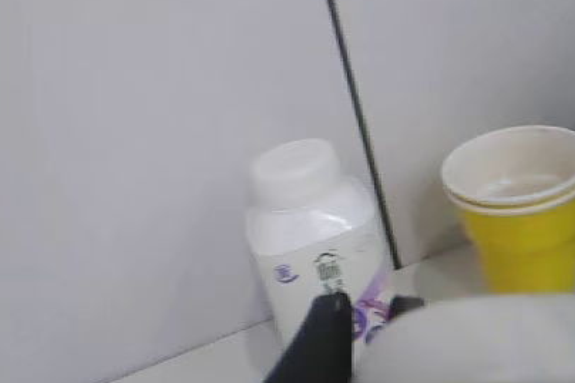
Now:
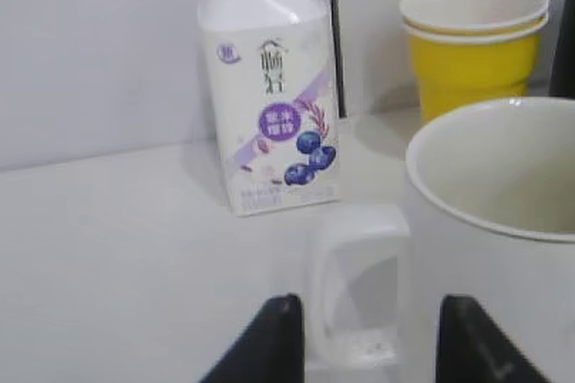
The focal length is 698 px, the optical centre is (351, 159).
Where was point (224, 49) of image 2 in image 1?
[279, 270]
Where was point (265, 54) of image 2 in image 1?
[321, 266]
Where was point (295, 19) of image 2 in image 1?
[346, 226]
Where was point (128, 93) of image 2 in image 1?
[186, 292]
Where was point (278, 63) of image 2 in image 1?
[335, 271]
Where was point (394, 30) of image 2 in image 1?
[435, 177]
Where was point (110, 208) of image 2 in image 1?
out of view
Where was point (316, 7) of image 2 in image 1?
[364, 204]
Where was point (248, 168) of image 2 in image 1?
hidden
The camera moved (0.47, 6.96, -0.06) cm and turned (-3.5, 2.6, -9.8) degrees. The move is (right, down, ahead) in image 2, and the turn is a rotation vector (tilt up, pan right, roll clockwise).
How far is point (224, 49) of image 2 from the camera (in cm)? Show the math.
Match in image 1: (279, 270)
Lens distortion: small
Corrected for the turn = (279, 270) rotated by (3.5, -2.6, 9.8) degrees = (233, 211)
Disparity in y = 211 − 49 = 162 px
Pixels from centre = 211 − 159 = 52 px
Depth = (focal length × move down − pixels from centre × move ahead) ÷ disparity = (698 × 6.96 − 52 × (-0.06)) ÷ 162 = (4858.08 − (-3.12)) ÷ 162 = 4861.2 ÷ 162 = 30.0 cm
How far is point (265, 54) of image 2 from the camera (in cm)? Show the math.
Match in image 1: (321, 266)
Lens distortion: small
Corrected for the turn = (321, 266) rotated by (3.5, -2.6, 9.8) degrees = (276, 214)
Disparity in y = 214 − 54 = 160 px
Pixels from centre = 214 − 159 = 55 px
Depth = (focal length × move down − pixels from centre × move ahead) ÷ disparity = (698 × 6.96 − 55 × (-0.06)) ÷ 160 = (4858.08 − (-3.3)) ÷ 160 = 4861.38 ÷ 160 = 30.4 cm
